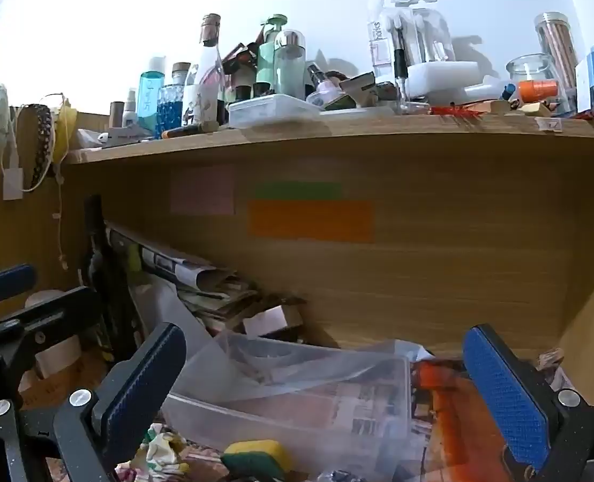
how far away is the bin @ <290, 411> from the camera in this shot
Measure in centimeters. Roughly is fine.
39

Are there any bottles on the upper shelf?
Yes, several bottles stand on the upper shelf.

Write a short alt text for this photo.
Blue-padded gripper fingers reach toward a cluttered wooden shelf unit with bottles on top and a clear plastic container below.

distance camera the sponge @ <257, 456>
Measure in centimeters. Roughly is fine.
26

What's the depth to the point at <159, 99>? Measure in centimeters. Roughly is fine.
39

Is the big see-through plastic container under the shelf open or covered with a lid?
Open, with no lid on

